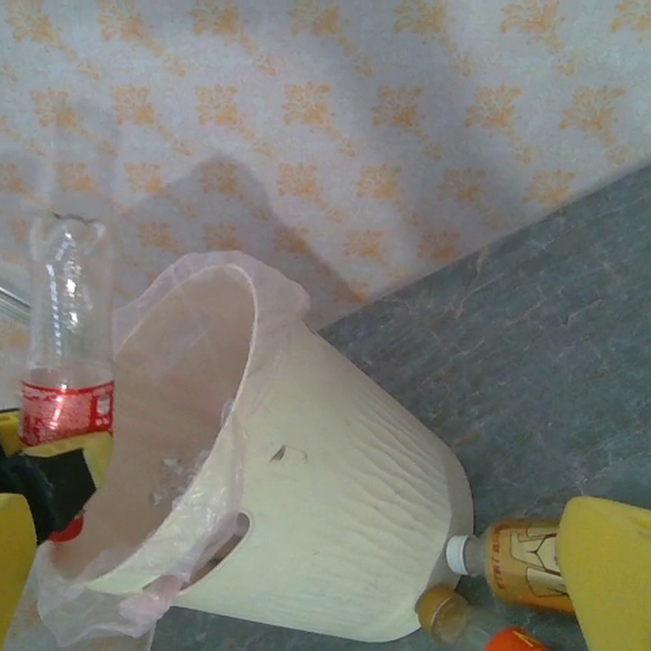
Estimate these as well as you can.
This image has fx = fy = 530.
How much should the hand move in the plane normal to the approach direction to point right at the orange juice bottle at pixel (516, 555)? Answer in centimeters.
Shift 16.0 cm to the right and 24.6 cm down.

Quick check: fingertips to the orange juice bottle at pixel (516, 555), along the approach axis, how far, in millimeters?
Close to 200 mm.

